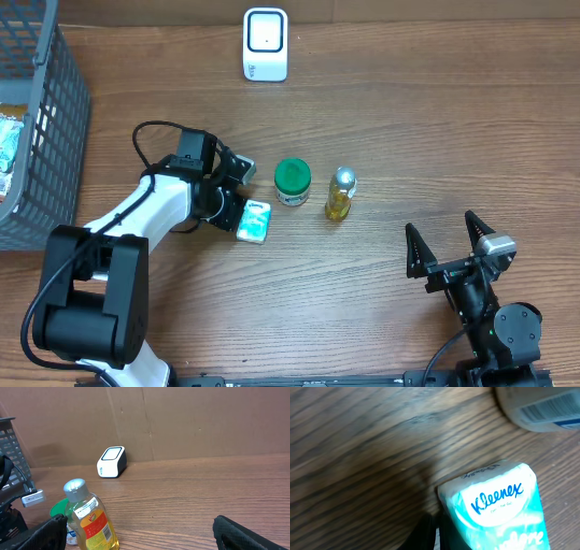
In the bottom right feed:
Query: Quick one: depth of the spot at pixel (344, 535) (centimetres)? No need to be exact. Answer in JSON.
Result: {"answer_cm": 9}
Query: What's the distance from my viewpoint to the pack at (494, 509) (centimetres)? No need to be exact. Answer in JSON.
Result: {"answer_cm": 8}
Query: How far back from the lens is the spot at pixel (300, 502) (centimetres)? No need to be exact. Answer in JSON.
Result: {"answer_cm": 8}
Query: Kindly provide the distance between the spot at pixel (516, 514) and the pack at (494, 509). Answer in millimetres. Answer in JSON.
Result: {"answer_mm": 14}
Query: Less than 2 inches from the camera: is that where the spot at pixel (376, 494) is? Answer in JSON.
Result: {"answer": false}
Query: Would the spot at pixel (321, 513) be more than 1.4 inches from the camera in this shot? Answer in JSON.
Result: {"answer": true}
